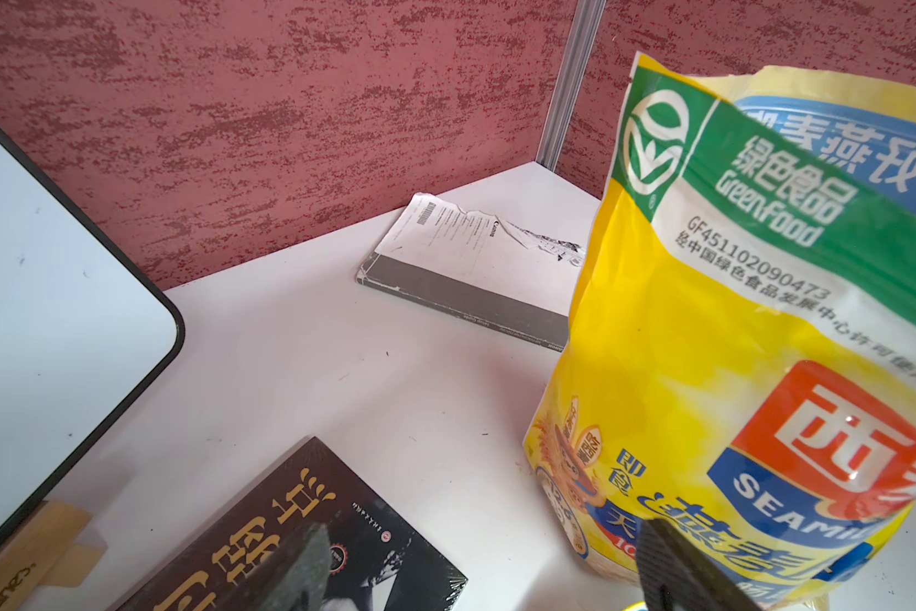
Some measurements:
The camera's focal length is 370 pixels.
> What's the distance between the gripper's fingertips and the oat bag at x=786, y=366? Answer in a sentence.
From the end effector fingertips to the oat bag at x=786, y=366 it is 108mm.
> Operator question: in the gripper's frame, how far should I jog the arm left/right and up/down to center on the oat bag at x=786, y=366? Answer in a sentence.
The in-plane displacement from the gripper axis to the oat bag at x=786, y=366 amounts to 98mm right and 24mm up.
